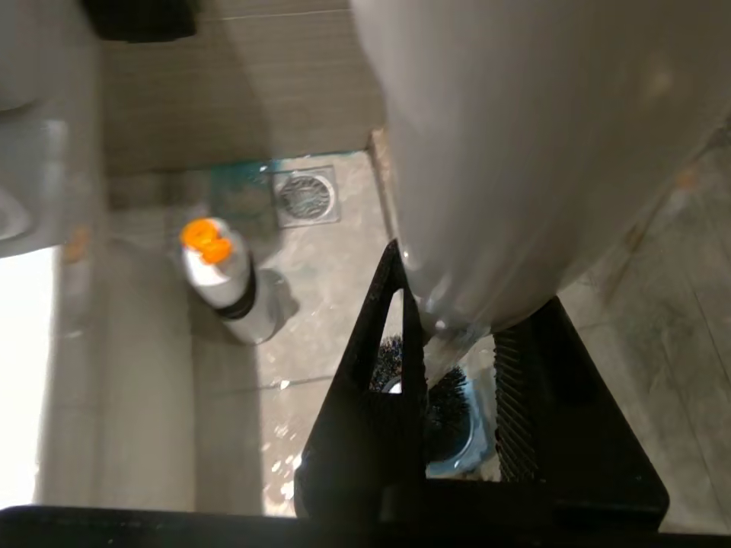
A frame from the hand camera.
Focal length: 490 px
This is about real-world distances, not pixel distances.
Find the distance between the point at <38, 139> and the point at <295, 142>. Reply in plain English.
roughly 493 mm
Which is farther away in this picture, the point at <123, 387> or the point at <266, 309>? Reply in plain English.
The point at <266, 309> is farther.
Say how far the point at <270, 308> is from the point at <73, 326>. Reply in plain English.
That's roughly 357 mm.
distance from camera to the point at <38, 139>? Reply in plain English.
The camera is 311 mm from the point at <38, 139>.
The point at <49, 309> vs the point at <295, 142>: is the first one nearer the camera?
Yes
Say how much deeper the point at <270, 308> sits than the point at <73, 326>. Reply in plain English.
Approximately 353 mm.
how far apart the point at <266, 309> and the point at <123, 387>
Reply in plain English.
That's roughly 191 mm.
